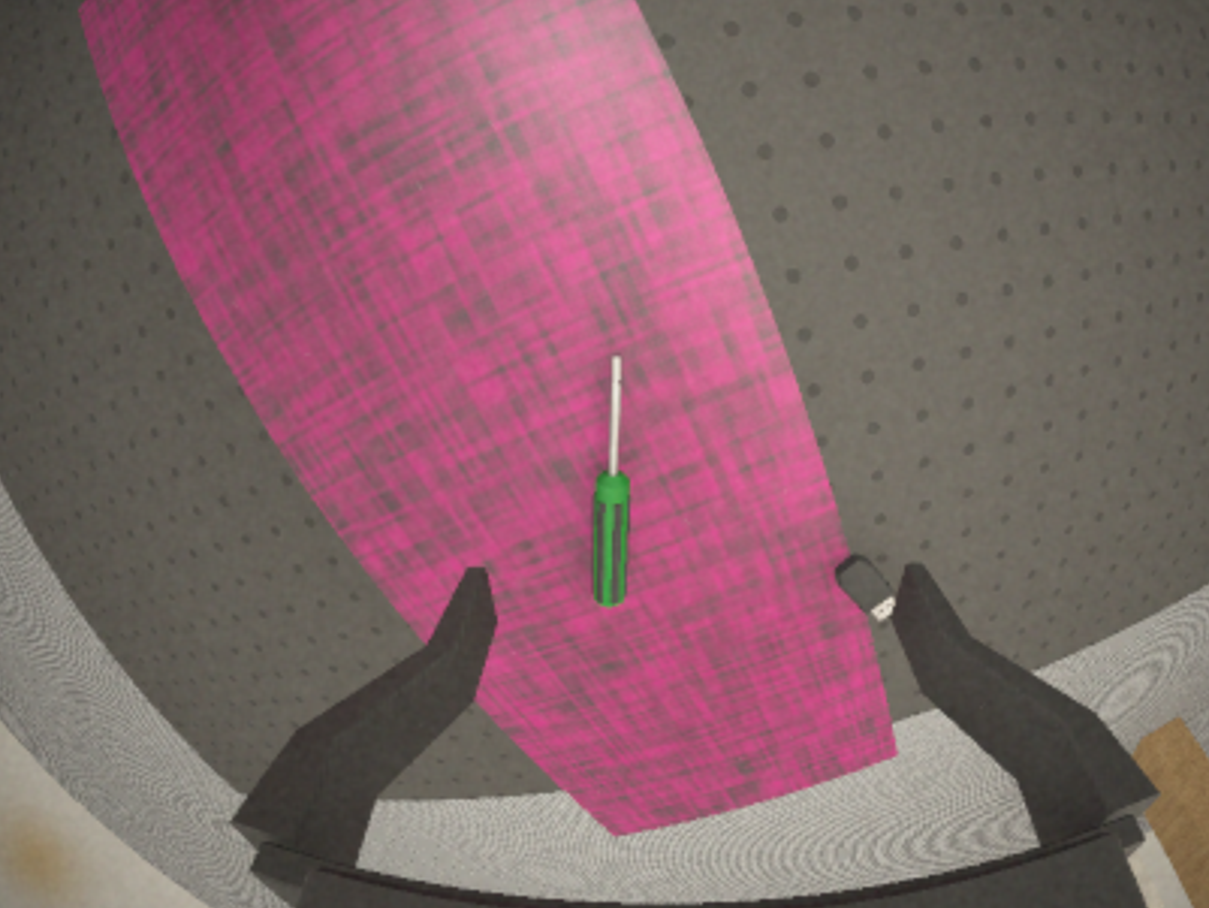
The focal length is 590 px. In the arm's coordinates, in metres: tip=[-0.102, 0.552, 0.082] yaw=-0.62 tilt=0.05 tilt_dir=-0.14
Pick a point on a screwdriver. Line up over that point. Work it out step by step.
Screwdriver: at (610, 514)
Spot straight below the gripper: (667, 403)
Error right in the image ≈ -0.022 m
Error up in the image ≈ -0.039 m
Image right, in the arm's axes = (cos(yaw), sin(yaw)) = (cos(-0.62), sin(-0.62)) = (0.814, -0.581)
Image up, in the arm's axes = (-sin(yaw), cos(yaw)) = (0.581, 0.814)
Move = error right * image right + error up * image up = -0.022 * (0.814, -0.581) + (-0.039) * (0.581, 0.814) = (-0.041, -0.019) m
New position = tip + move = (-0.102, 0.552) + (-0.041, -0.019) = (-0.143, 0.533) m
Distance to move = sqrt((-0.041)^2 + (-0.019)^2) = 0.045 m
Lined up before the move (within 0.02 m)? 0.045 >= 0.02, so no
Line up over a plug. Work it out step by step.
Plug: at (866, 586)
Spot straight below the gripper: (667, 403)
Error right in the image ≈ 0.092 m
Error up in the image ≈ -0.087 m
Image right, in the arm's axes = (cos(yaw), sin(yaw)) = (cos(-0.62), sin(-0.62)) = (0.814, -0.581)
Image up, in the arm's axes = (-sin(yaw), cos(yaw)) = (0.581, 0.814)
Move = error right * image right + error up * image up = 0.092 * (0.814, -0.581) + (-0.087) * (0.581, 0.814) = (0.024, -0.124) m
New position = tip + move = (-0.102, 0.552) + (0.024, -0.124) = (-0.078, 0.428) m
Distance to move = sqrt(0.024^2 + (-0.124)^2) = 0.126 m
Lined up before the move (within 0.02 m)? 0.126 >= 0.02, so no
